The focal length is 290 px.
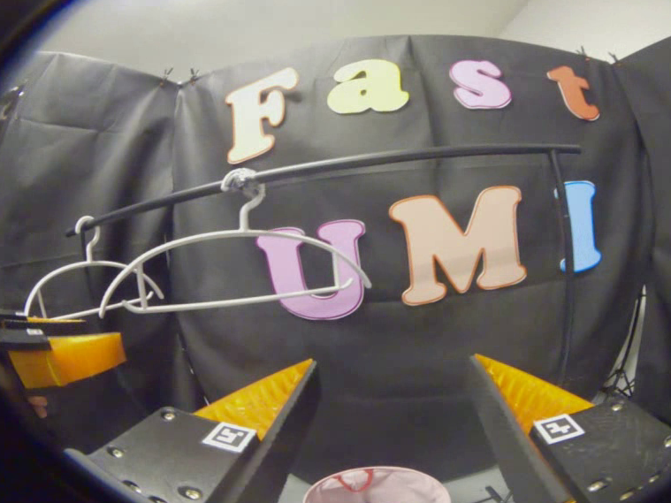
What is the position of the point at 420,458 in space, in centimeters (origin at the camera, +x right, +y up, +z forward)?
(23.5, -80.4, 67.8)

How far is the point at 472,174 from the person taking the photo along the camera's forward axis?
24.86 inches

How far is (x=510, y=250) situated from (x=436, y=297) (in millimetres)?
243

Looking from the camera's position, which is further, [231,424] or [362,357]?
[362,357]

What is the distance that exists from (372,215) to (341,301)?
0.26 m

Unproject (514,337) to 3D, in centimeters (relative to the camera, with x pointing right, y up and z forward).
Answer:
(48.5, -28.0, 63.4)

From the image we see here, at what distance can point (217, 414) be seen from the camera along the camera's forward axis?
8.8cm

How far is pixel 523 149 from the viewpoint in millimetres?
322

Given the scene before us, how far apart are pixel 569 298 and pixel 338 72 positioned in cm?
88.6

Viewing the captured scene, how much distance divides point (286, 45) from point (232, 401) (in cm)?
110.0

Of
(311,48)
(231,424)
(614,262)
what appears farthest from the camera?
(311,48)

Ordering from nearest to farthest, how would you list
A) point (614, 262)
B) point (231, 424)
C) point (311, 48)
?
1. point (231, 424)
2. point (614, 262)
3. point (311, 48)

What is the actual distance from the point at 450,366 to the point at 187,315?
2.451 ft

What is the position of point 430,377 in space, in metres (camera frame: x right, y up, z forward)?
(0.245, -0.402, 0.677)

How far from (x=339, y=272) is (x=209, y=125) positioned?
0.63 meters

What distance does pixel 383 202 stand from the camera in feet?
2.23

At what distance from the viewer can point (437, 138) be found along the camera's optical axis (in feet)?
2.15

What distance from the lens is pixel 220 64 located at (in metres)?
0.72

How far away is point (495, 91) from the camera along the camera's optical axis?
2.027 feet

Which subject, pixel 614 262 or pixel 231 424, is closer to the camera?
pixel 231 424

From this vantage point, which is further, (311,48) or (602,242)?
(311,48)

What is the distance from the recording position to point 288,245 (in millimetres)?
743

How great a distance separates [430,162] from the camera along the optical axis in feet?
2.13
